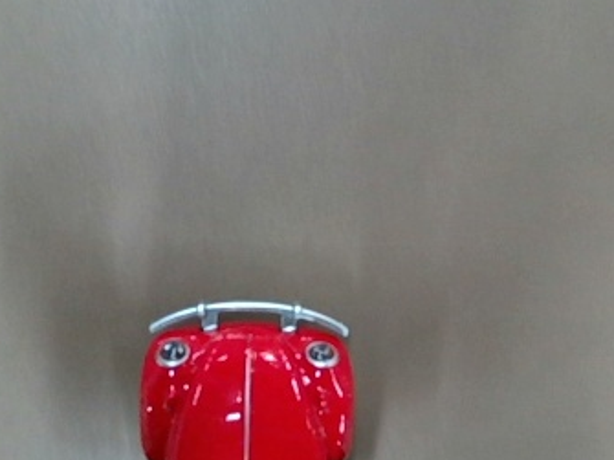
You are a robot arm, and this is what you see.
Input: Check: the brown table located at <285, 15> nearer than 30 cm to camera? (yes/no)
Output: yes
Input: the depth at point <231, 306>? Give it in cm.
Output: 15.7 cm from the camera.
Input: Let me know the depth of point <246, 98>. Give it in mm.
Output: Approximately 156 mm.
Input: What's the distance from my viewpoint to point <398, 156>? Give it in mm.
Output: It's about 160 mm away.
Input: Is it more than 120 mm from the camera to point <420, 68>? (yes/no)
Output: yes
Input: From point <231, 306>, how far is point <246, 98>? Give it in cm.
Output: Straight line: 4.6 cm.
